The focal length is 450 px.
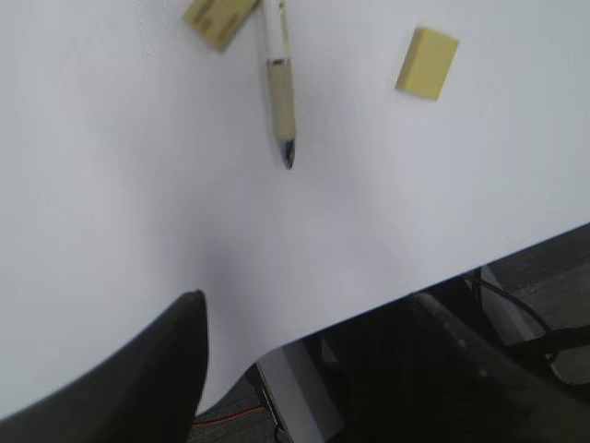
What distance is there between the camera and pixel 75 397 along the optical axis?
0.073m

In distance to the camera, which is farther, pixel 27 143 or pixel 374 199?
pixel 374 199

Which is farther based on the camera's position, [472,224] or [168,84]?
[472,224]

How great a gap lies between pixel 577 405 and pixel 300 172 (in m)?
0.184

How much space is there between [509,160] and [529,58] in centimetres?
5.8

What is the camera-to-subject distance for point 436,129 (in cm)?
25.4

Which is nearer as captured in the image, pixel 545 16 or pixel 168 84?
pixel 168 84

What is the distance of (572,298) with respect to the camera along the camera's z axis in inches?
54.91

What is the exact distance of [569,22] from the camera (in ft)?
0.823

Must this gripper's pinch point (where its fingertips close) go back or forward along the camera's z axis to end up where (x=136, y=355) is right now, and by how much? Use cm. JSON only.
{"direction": "back", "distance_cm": 3.4}

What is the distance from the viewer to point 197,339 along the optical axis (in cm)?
11.0

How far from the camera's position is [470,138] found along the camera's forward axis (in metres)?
0.261

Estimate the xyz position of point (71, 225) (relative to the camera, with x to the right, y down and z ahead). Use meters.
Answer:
(-0.110, 0.010, 0.225)

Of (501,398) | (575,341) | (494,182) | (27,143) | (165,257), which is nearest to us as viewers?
(501,398)

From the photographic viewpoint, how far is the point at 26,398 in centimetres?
25.2

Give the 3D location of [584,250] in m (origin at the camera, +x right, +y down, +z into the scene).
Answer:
(0.849, 0.131, 1.341)

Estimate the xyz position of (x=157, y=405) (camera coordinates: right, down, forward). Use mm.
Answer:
(-25, 37, 85)

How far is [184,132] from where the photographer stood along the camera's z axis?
0.729 feet

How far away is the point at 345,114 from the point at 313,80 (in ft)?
0.081

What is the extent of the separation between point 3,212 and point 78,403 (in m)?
0.180

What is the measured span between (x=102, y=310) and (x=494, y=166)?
0.777 feet

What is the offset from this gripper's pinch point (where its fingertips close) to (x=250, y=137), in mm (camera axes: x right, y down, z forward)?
(-25, -67, 110)

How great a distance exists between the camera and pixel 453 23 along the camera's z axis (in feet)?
0.773

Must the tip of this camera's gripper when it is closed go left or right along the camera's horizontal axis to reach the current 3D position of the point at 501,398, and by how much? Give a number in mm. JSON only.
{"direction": "right", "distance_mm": 31}

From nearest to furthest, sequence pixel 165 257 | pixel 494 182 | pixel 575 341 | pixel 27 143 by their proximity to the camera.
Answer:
pixel 27 143 < pixel 165 257 < pixel 494 182 < pixel 575 341

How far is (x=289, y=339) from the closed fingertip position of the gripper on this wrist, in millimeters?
168

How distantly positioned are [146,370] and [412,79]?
7.73 inches
